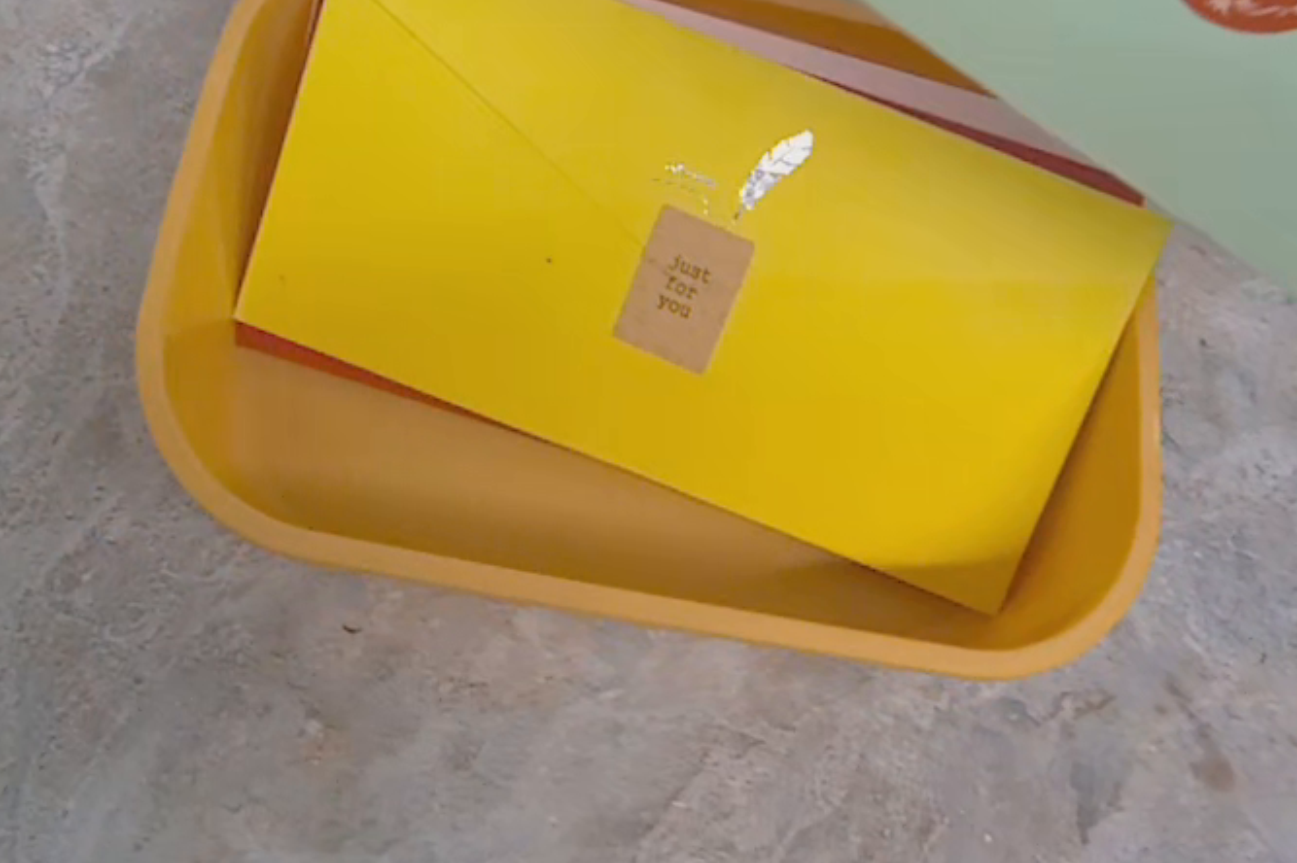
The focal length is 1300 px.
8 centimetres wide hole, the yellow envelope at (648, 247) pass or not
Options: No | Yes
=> No
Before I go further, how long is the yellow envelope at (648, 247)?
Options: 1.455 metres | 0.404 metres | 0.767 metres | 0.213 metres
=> 0.213 metres
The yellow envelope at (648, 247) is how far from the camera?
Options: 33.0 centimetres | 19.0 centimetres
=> 33.0 centimetres
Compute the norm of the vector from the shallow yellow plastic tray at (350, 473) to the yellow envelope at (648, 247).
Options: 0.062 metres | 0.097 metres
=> 0.097 metres
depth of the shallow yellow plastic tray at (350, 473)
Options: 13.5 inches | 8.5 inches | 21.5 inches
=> 13.5 inches
